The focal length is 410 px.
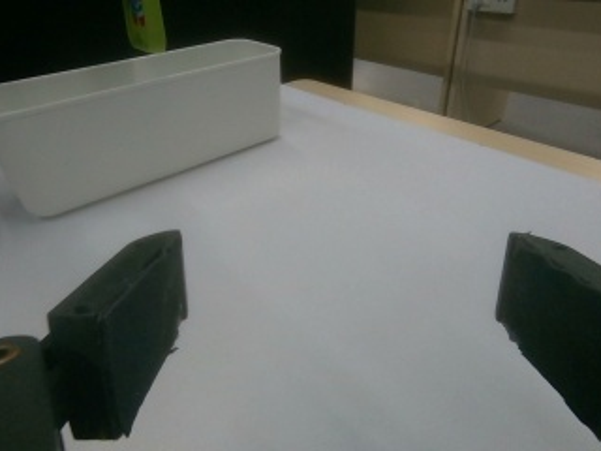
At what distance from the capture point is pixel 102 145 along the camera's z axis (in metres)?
0.35

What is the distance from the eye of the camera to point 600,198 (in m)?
0.34

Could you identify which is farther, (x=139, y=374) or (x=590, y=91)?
(x=590, y=91)

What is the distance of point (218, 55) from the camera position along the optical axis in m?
0.47

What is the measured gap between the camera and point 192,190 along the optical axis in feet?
1.25

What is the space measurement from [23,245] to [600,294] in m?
0.37

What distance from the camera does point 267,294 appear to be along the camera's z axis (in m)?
0.27

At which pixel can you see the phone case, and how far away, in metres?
(143, 23), 0.336 metres

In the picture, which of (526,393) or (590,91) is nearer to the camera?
(526,393)

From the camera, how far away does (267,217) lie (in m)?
0.34

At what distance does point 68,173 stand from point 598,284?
0.37m

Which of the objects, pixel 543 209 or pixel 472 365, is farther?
pixel 543 209

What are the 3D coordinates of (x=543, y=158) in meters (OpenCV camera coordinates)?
(0.263, -0.072, 0.437)

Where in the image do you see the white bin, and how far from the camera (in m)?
(130, 113), 0.348 m

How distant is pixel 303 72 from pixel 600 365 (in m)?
1.31

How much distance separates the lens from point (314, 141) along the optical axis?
1.506 feet

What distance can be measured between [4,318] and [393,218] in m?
0.28

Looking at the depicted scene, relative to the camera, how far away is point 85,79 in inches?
15.65

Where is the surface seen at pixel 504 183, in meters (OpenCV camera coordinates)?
(0.184, -0.038, 0.366)
